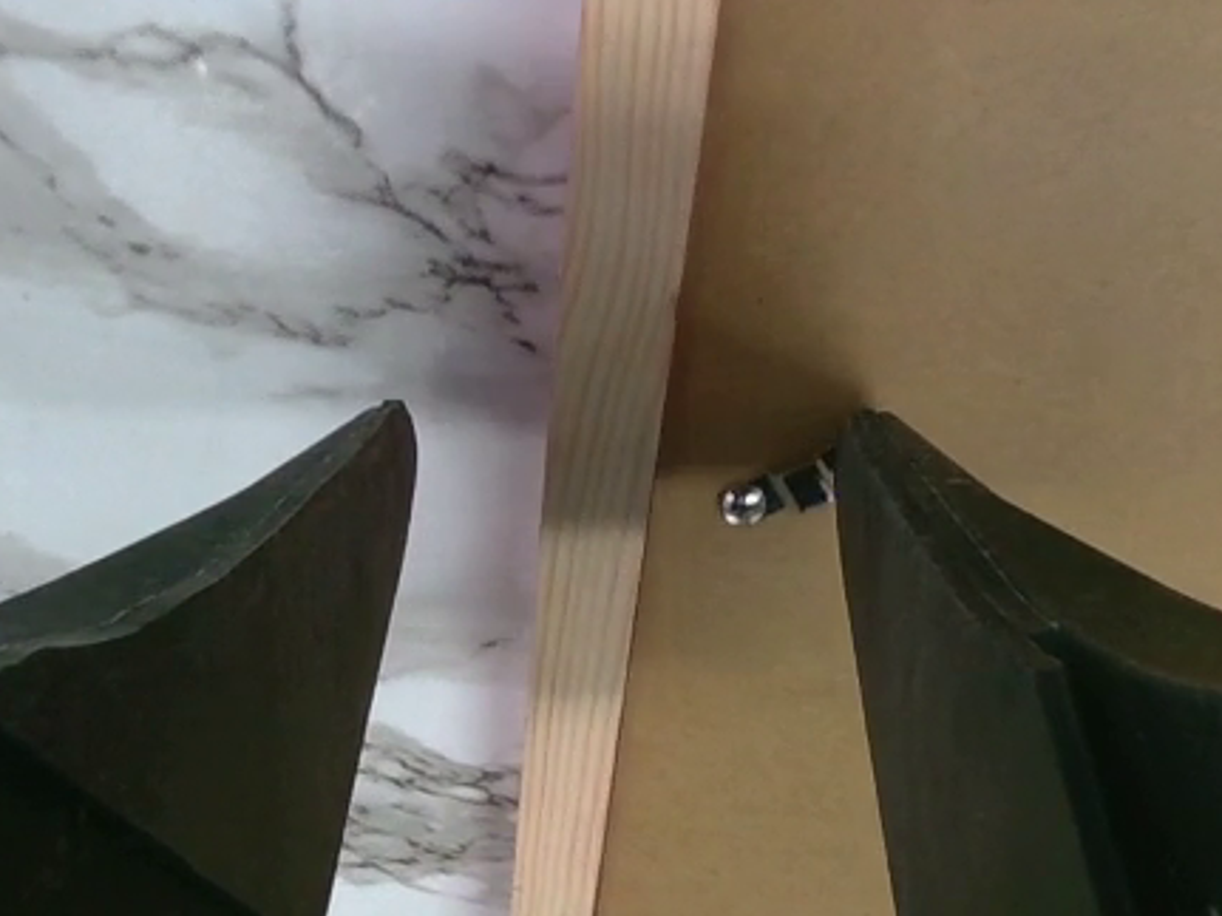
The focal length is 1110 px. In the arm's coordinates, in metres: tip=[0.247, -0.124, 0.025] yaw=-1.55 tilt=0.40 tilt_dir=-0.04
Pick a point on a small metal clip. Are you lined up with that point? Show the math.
Small metal clip: at (806, 486)
Spot straight below the gripper: (632, 439)
Error right in the image ≈ 0.025 m
Error up in the image ≈ -0.013 m
Image right, in the arm's axes = (cos(yaw), sin(yaw)) = (cos(-1.55), sin(-1.55)) = (0.021, -1.000)
Image up, in the arm's axes = (-sin(yaw), cos(yaw)) = (1.000, 0.021)
Move = error right × image right + error up × image up = 0.025 × (0.021, -1.000) + (-0.013) × (1.000, 0.021) = (-0.012, -0.025) m
Target = tip + move = (0.247, -0.124) + (-0.012, -0.025) = (0.235, -0.149) m
Distance to move = √((-0.012)² + (-0.025)²) = 0.028 m
Lined up (within 0.02 m)? 0.028 ≥ 0.02, so no
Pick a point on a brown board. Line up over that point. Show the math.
Brown board: at (1141, 143)
Spot straight below the gripper: (632, 439)
Error right in the image ≈ 0.064 m
Error up in the image ≈ 0.040 m
Image right, in the arm's axes = (cos(yaw), sin(yaw)) = (cos(-1.55), sin(-1.55)) = (0.021, -1.000)
Image up, in the arm's axes = (-sin(yaw), cos(yaw)) = (1.000, 0.021)
Move = error right × image right + error up × image up = 0.064 × (0.021, -1.000) + 0.040 × (1.000, 0.021) = (0.041, -0.063) m
Target = tip + move = (0.247, -0.124) + (0.041, -0.063) = (0.288, -0.187) m
Distance to move = √(0.041² + (-0.063)²) = 0.075 m
Lined up already (within 0.02 m)? 0.075 ≥ 0.02, so no
